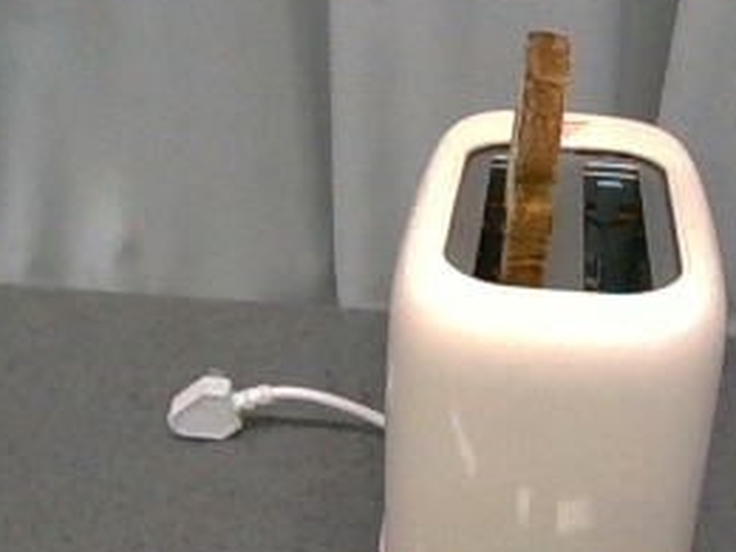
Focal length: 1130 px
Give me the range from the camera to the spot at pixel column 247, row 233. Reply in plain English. The spot at pixel column 247, row 233 sits 0.732 m from the camera.
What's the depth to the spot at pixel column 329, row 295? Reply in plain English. Looking through the camera, the spot at pixel column 329, row 295 is about 0.744 m away.
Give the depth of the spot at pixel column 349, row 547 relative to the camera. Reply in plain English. The z-distance from the camera to the spot at pixel column 349, row 547 is 0.524 m.
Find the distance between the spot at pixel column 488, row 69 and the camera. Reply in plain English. The distance from the camera to the spot at pixel column 488, row 69 is 0.646 m.
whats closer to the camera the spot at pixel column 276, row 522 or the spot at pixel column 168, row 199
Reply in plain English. Looking at the spot at pixel column 276, row 522 and the spot at pixel column 168, row 199, the camera sits closer to the spot at pixel column 276, row 522.
